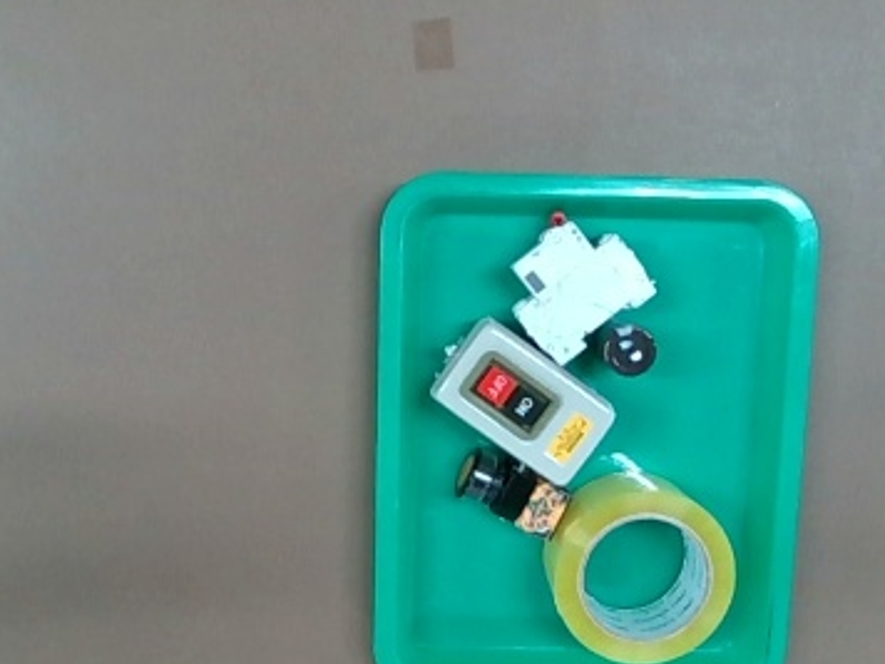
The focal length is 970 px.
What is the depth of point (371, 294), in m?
0.611
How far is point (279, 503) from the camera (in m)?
0.630
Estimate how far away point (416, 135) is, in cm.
59.8
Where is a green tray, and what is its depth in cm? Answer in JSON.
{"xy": [471, 627], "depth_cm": 63.8}
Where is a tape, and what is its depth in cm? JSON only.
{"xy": [657, 630], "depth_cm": 59.9}
